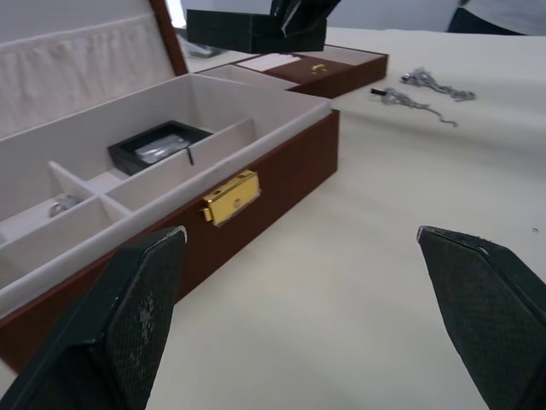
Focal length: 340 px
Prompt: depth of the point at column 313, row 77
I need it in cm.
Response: around 37.4 cm

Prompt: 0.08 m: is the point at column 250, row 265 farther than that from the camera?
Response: yes

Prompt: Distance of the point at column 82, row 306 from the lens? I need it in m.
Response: around 0.060 m

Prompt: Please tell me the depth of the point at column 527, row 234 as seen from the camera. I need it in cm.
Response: around 19.1 cm

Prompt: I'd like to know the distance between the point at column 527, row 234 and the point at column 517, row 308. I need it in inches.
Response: around 6.5 in

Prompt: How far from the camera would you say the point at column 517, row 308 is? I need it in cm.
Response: around 6.1 cm

